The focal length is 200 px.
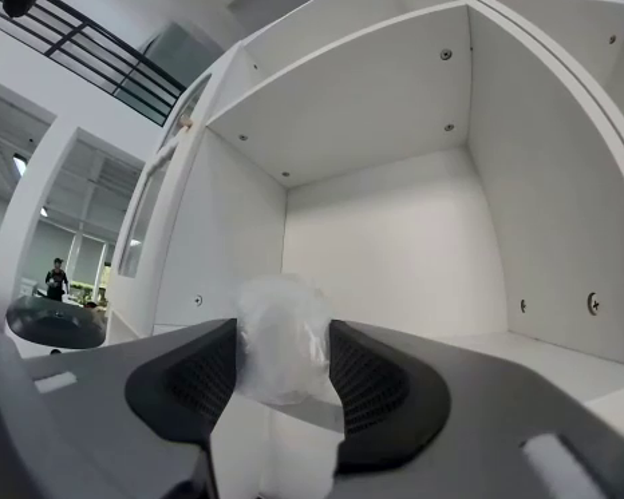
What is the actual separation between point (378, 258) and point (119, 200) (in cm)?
376.9

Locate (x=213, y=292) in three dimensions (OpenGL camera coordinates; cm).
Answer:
(-14.1, -6.6, -27.6)

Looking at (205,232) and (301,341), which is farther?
(205,232)

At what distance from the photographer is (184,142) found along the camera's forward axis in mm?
259

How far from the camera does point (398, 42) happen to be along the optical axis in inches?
5.79

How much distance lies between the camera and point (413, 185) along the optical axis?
0.33 meters

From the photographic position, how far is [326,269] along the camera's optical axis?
1.247 feet

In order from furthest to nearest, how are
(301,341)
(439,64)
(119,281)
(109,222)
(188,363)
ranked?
1. (109,222)
2. (119,281)
3. (439,64)
4. (301,341)
5. (188,363)

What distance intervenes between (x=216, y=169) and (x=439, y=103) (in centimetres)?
35.8

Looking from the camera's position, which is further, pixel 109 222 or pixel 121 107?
pixel 109 222

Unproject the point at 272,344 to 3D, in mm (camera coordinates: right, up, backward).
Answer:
(-20, -51, -103)

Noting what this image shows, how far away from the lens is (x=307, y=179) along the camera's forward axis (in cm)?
42.6

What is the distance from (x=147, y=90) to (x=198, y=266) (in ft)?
8.95

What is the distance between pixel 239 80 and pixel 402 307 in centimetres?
54.2

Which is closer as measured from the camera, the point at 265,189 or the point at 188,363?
the point at 188,363

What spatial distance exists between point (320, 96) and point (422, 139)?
0.19 m

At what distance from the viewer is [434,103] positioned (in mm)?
223

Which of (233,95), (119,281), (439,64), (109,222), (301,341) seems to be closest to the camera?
(301,341)

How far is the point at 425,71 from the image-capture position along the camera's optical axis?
17.8 centimetres

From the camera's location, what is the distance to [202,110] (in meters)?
0.27

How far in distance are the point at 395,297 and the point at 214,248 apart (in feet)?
0.94

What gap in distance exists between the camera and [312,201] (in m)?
0.43

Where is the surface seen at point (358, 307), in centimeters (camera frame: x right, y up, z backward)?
(7.7, -9.6, -33.9)
